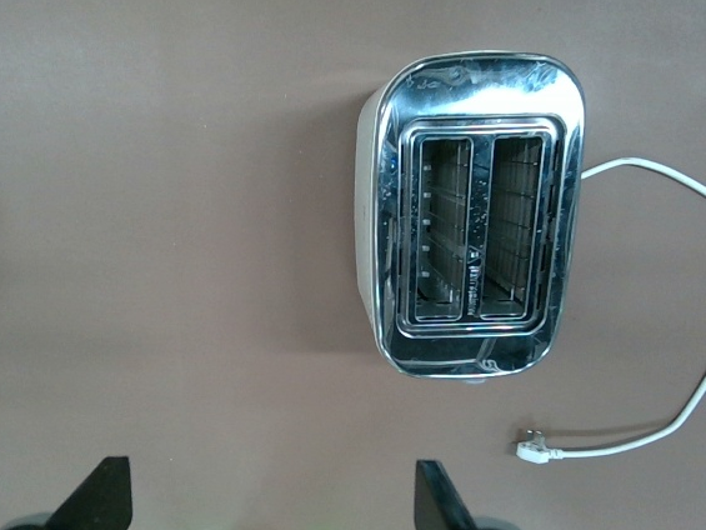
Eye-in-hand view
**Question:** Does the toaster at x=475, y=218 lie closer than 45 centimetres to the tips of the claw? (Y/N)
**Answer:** Y

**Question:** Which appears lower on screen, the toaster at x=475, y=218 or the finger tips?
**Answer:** the finger tips

